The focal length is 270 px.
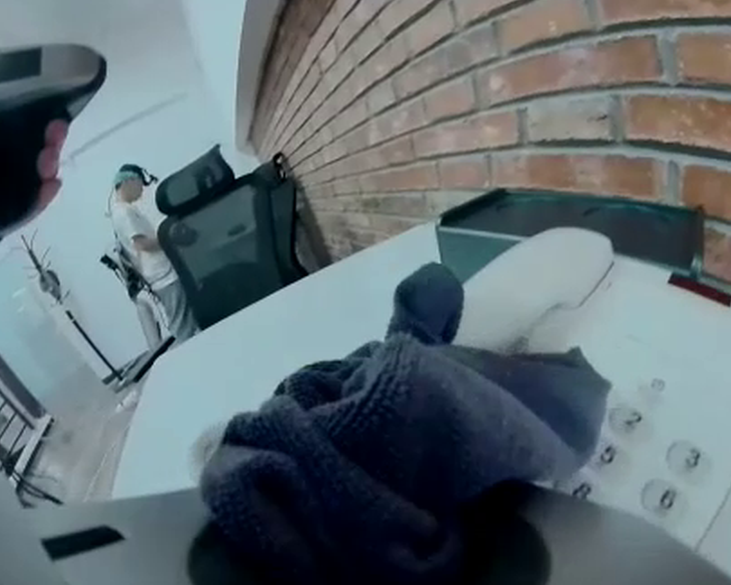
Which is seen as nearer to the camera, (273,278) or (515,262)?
(515,262)

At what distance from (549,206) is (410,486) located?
1.016 feet

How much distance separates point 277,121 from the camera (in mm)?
1241

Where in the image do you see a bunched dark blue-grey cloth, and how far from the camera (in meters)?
[387,439], 0.066 meters

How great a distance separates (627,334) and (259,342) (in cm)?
37.4

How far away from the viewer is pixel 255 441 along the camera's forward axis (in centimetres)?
6.6

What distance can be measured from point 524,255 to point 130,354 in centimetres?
336.8

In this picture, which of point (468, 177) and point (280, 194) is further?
point (280, 194)

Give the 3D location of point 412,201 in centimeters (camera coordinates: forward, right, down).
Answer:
(59.9, 10.4, -20.6)

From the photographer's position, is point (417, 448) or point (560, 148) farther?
point (560, 148)

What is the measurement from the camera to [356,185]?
0.816 m

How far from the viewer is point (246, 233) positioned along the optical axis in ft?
3.032

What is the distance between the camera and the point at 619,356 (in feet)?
0.325

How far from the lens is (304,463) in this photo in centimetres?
6.3

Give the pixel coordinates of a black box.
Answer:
[627,226]

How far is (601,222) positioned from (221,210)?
1.043 metres

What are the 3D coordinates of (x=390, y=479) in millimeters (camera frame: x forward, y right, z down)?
(64, 7, 51)

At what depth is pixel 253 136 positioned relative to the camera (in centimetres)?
195.2

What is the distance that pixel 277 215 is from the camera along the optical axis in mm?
1380
